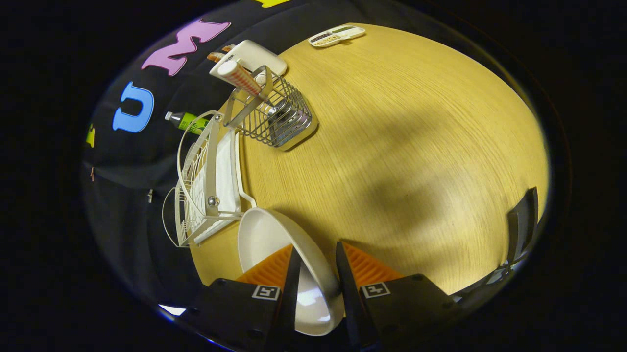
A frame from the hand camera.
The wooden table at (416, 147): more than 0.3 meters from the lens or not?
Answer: Nope.
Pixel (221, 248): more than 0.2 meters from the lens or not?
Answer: Yep.
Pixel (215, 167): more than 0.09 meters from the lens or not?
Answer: Yep.
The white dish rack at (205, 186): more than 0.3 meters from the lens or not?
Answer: Nope.
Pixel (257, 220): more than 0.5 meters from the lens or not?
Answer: Nope.
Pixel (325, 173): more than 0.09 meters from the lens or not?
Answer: Yep.
